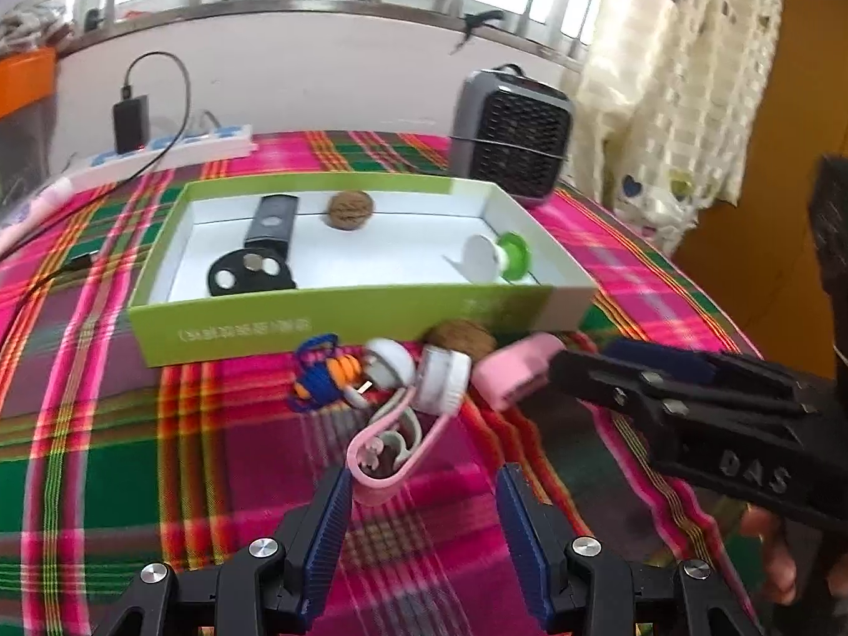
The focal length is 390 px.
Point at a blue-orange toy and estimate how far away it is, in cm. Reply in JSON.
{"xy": [324, 376], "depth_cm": 14.2}
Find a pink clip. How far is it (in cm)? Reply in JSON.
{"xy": [517, 366], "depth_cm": 16.1}
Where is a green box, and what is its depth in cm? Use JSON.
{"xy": [324, 321], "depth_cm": 16.0}
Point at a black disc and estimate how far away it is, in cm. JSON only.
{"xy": [249, 273], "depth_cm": 17.0}
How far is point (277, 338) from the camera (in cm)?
15.9
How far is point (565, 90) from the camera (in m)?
0.560
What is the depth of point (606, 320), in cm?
24.2
